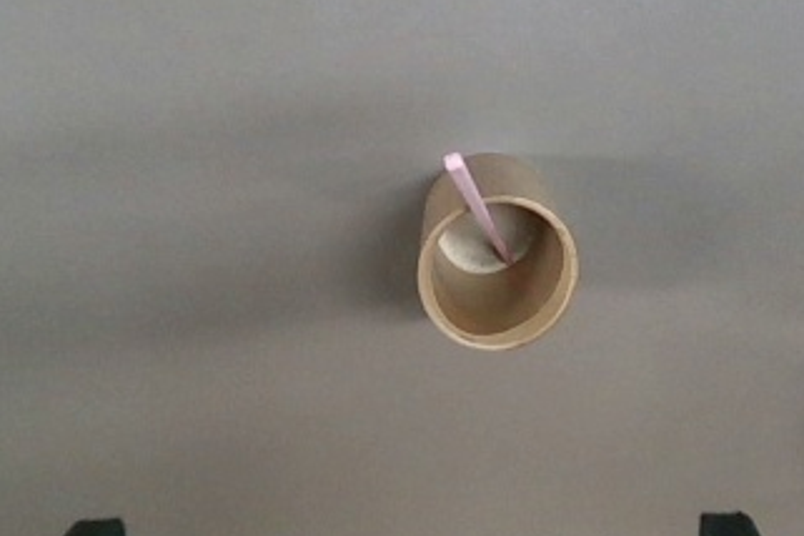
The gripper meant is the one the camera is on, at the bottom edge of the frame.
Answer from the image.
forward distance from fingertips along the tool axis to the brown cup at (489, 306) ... 39.0 cm.
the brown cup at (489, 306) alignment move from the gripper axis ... Right 1.9 cm, down 6.2 cm.
